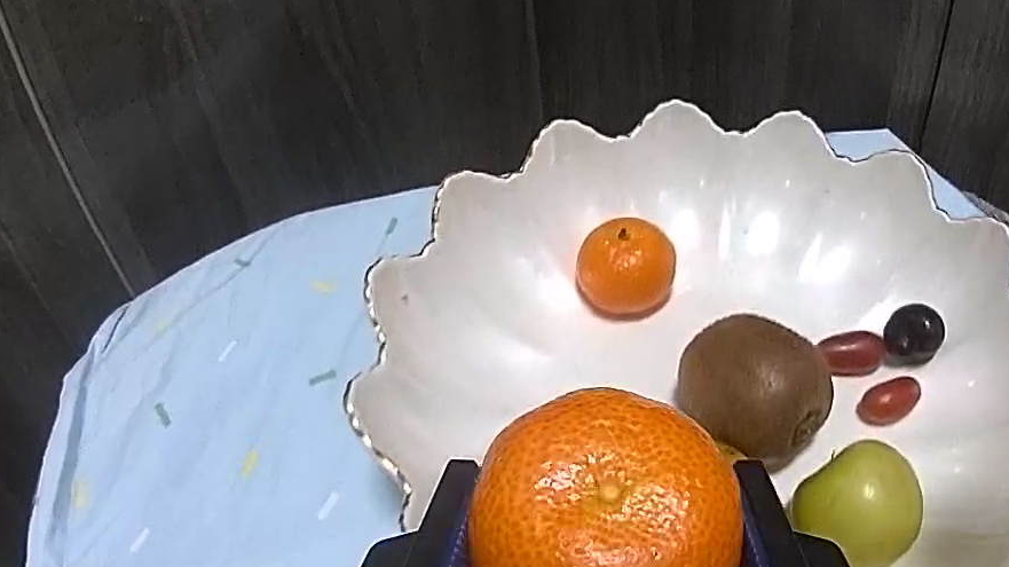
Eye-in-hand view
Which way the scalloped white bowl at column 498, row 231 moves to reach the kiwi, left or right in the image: right.
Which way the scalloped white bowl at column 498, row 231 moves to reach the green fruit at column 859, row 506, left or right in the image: right.
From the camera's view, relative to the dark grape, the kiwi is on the left.
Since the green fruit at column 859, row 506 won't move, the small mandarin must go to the right in the image to meet it.
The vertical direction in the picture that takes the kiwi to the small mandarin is up.
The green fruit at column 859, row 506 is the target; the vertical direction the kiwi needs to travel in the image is down.
